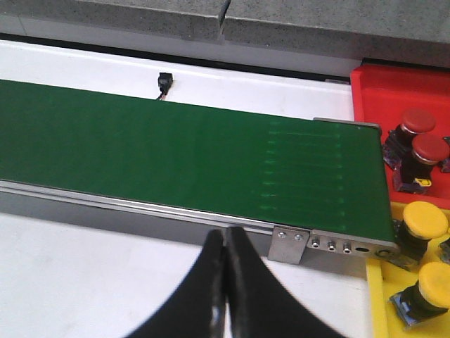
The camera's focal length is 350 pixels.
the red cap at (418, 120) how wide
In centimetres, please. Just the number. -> 4
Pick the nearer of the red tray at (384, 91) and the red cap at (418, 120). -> red cap
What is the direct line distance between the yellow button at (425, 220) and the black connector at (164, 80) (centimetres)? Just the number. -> 40
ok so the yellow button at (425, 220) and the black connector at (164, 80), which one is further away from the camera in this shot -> black connector
